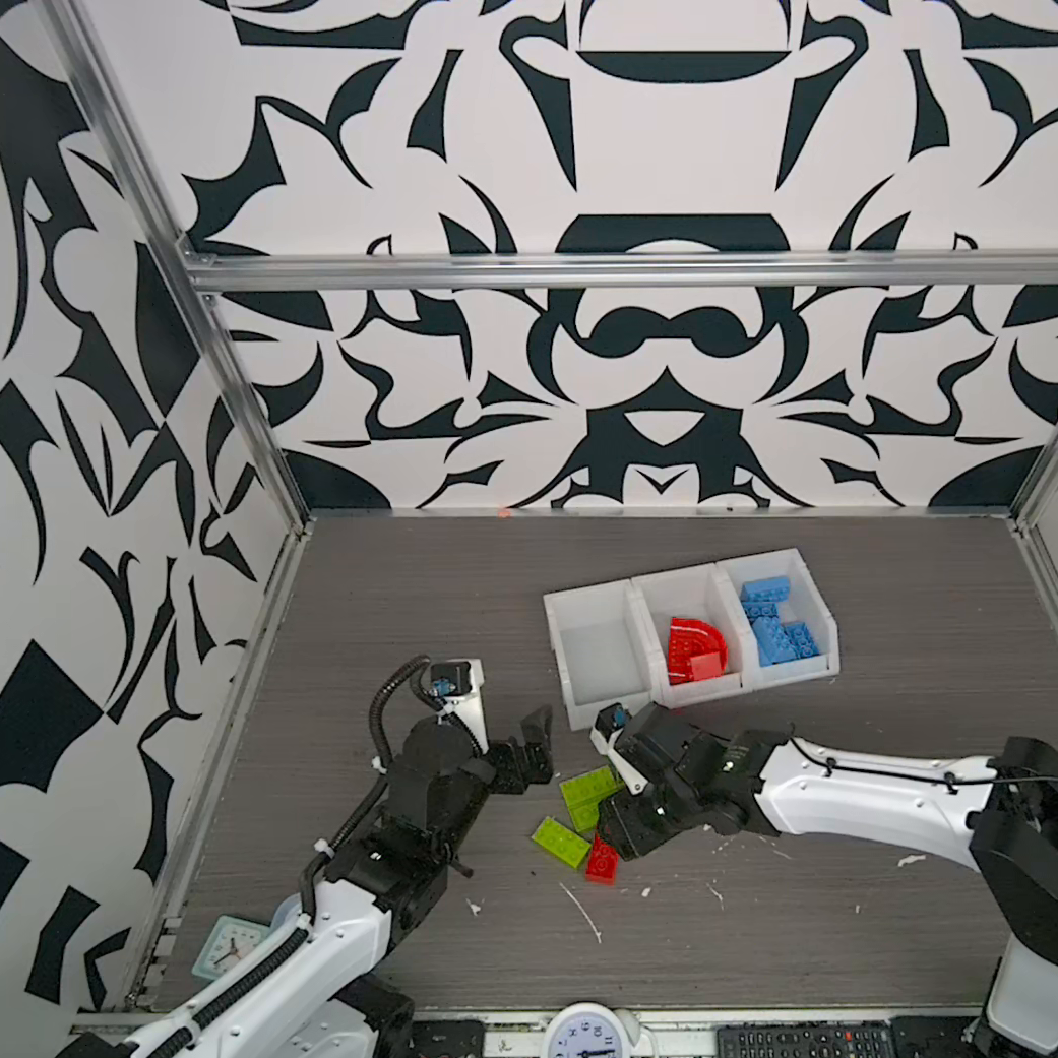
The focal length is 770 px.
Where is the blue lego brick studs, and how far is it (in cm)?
(757, 598), 110.4 cm
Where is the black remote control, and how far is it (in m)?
(755, 1051), 0.747 m
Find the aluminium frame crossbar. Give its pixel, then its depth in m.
(179, 271), 0.937 m
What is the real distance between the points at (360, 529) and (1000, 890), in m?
1.05
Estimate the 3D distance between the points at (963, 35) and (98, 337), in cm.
96.0
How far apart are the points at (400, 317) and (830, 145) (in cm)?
56.9
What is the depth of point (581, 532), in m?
1.25
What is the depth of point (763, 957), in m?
0.83
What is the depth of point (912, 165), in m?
0.88
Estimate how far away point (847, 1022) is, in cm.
79.0
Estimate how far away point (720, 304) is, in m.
1.02
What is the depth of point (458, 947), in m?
0.83
